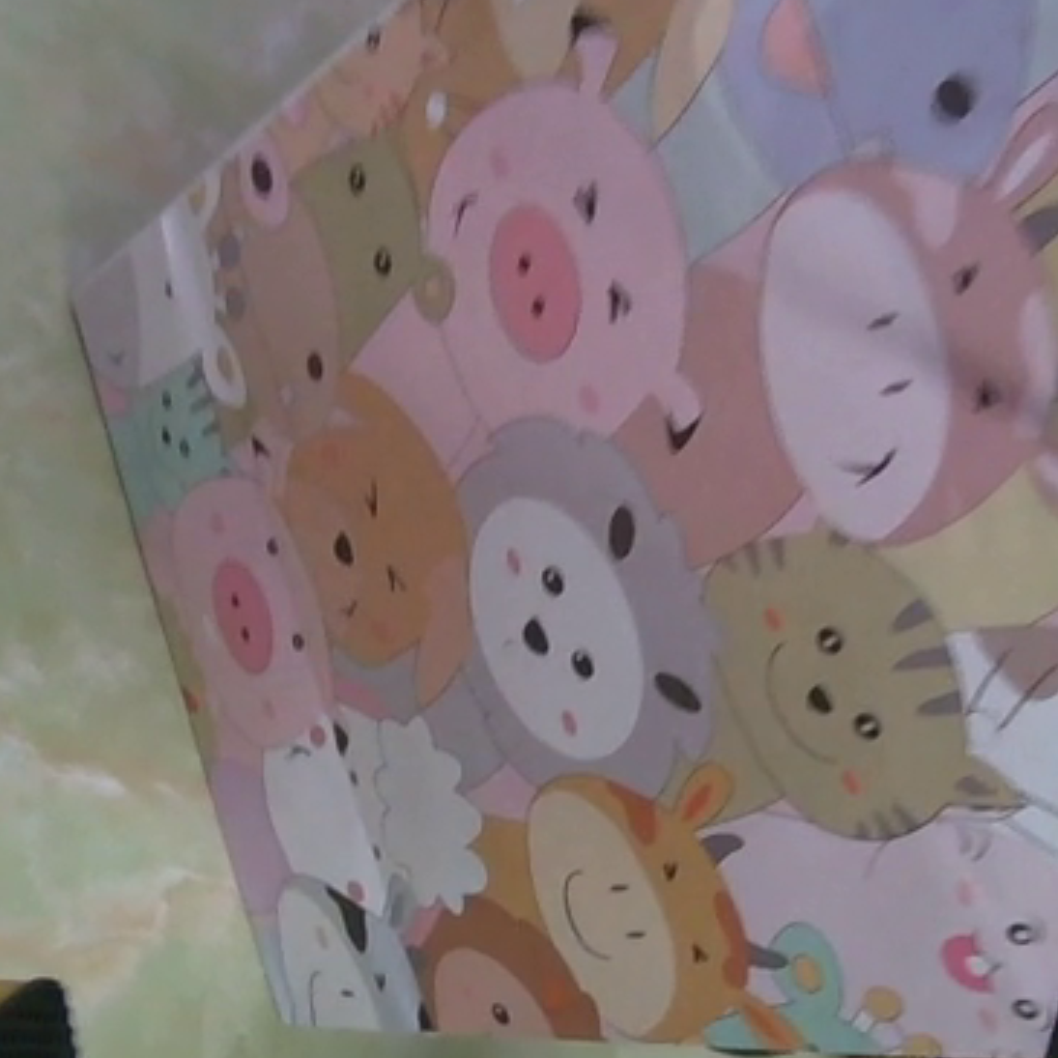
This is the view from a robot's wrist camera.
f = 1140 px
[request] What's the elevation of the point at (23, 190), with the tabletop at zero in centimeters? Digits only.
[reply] 0.0
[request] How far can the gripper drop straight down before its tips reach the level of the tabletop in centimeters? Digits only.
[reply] 21.5
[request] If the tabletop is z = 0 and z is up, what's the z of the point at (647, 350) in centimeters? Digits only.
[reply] 17.7
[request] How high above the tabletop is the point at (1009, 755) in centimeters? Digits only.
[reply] 21.6
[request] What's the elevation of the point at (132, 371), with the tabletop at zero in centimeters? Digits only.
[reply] 2.1
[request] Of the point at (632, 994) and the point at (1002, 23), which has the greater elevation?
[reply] point at (1002, 23)
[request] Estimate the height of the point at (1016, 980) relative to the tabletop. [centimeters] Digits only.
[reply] 20.6
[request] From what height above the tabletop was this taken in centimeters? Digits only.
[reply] 28.4
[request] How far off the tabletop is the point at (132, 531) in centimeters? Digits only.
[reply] 0.0
